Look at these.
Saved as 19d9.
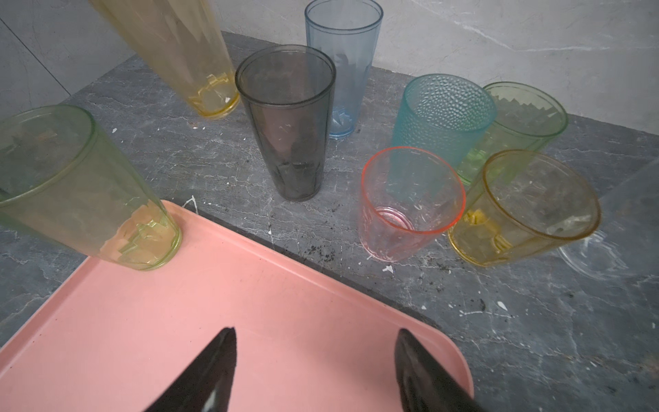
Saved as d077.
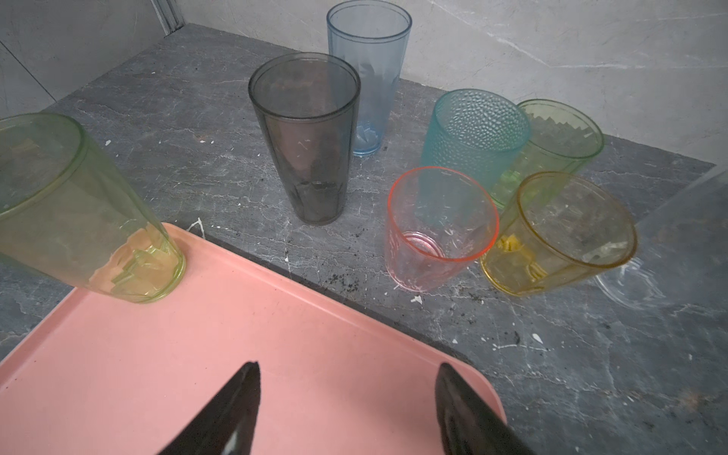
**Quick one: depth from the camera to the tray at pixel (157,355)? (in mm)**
218 millimetres

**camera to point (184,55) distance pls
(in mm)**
478 millimetres

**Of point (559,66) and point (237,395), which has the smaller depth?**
point (237,395)

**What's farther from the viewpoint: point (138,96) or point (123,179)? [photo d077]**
point (138,96)

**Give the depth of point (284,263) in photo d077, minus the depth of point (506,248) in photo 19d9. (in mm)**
70 millimetres

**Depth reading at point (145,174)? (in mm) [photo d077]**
327 millimetres

